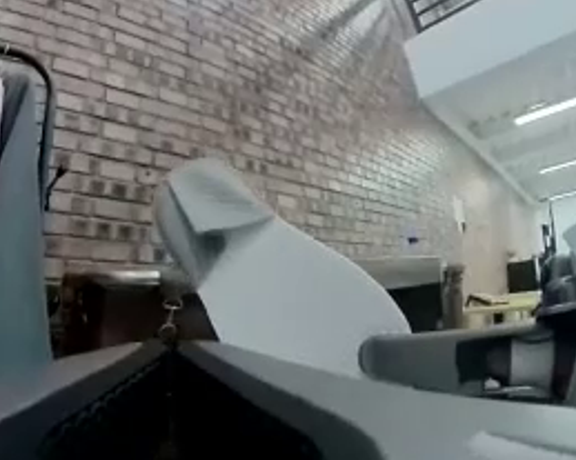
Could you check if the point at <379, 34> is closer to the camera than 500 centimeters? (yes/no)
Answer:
yes
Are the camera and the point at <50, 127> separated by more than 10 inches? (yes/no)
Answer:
yes
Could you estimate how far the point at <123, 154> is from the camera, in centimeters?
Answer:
88.4 centimeters
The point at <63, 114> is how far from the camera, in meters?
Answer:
0.749 meters
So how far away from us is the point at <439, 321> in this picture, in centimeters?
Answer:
114.3 centimeters
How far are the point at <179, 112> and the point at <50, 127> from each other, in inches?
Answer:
22.1 inches
